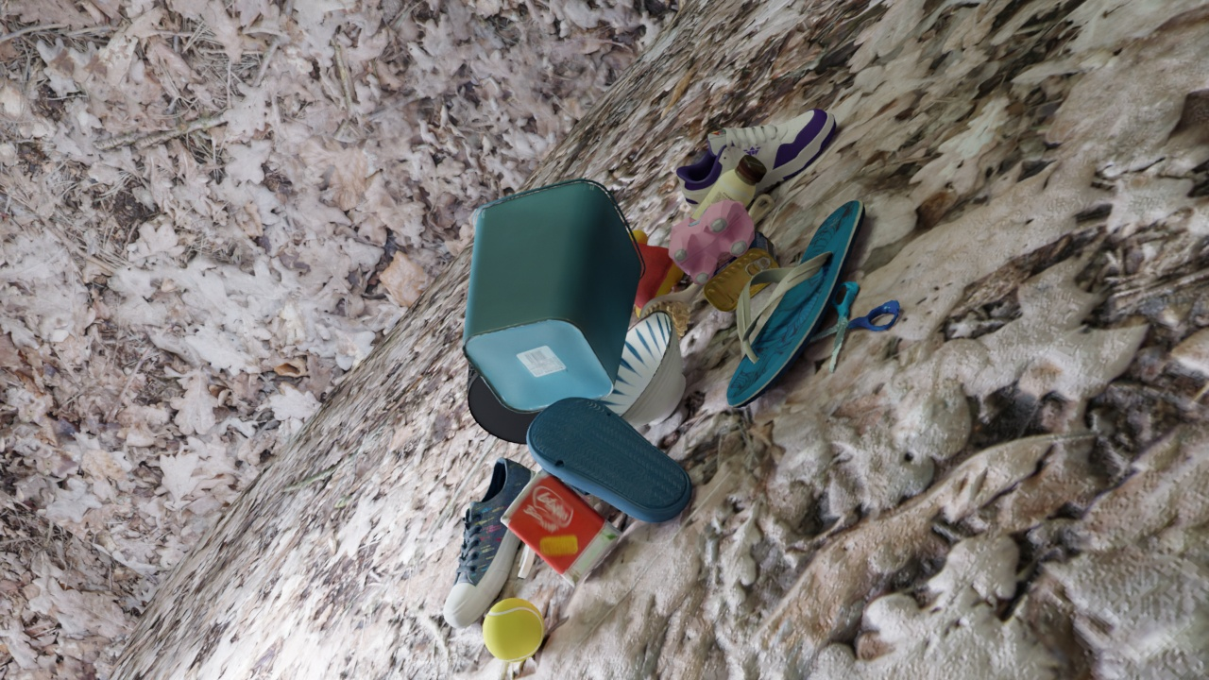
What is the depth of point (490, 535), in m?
1.085
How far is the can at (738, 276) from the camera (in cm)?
110.3
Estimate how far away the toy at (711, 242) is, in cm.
109.8
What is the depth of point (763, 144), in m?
1.216
